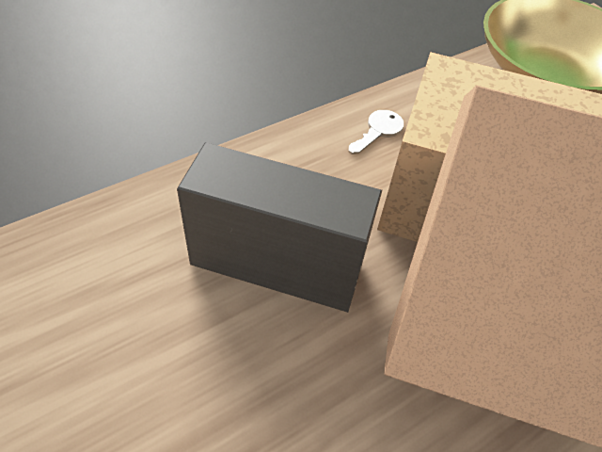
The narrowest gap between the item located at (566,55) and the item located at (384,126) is 8 cm.
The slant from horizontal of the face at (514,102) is 47 degrees.
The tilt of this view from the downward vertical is 38 degrees.
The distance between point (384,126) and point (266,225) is 14 cm.
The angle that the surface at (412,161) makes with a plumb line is 0 degrees.
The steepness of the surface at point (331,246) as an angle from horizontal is 90 degrees.
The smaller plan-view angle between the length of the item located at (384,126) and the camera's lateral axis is 57 degrees.
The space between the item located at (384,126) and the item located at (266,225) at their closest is 8 cm.
